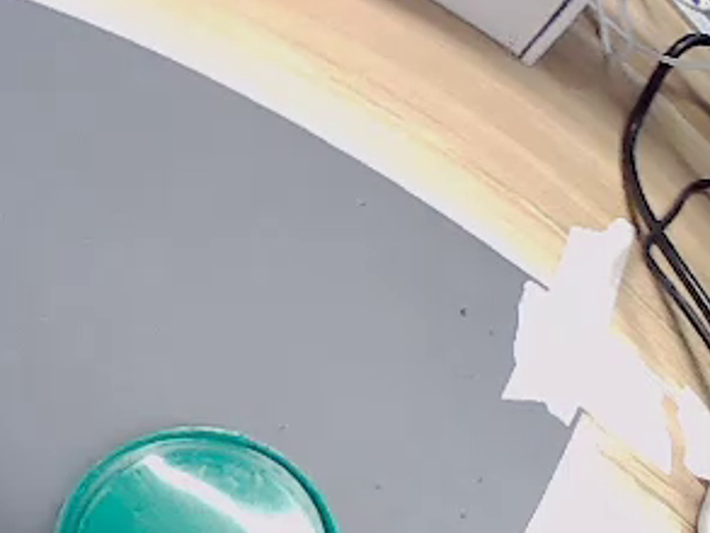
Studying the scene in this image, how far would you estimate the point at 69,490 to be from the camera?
0.601 feet

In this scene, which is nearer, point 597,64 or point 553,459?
point 553,459

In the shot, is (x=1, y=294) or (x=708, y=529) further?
(x=708, y=529)

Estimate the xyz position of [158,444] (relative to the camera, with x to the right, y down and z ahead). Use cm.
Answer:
(-5.6, 5.1, 19.0)

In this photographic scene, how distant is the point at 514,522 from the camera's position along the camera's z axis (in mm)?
214

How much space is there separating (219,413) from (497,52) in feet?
0.624

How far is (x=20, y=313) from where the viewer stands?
19.5 cm

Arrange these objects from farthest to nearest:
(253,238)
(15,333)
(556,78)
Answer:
(556,78)
(253,238)
(15,333)

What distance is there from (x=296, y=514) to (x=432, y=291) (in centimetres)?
8.6

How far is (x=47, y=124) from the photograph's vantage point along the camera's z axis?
0.710 ft

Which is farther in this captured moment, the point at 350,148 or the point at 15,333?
the point at 350,148

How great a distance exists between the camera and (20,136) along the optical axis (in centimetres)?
21.3

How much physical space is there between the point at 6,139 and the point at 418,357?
0.161 meters

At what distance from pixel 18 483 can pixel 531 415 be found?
0.171 metres

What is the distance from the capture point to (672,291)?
0.236m

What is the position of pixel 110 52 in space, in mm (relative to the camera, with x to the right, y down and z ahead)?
(-87, -83, 231)

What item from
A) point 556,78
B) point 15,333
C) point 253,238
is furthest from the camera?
point 556,78

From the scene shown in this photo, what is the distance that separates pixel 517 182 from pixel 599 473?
114mm

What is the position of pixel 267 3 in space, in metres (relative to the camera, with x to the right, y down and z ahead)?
(-0.031, -0.108, 0.253)

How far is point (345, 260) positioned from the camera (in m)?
0.226

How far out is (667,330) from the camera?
0.255 meters

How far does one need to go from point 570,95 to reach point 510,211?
7.8cm

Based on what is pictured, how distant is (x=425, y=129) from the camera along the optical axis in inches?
9.86
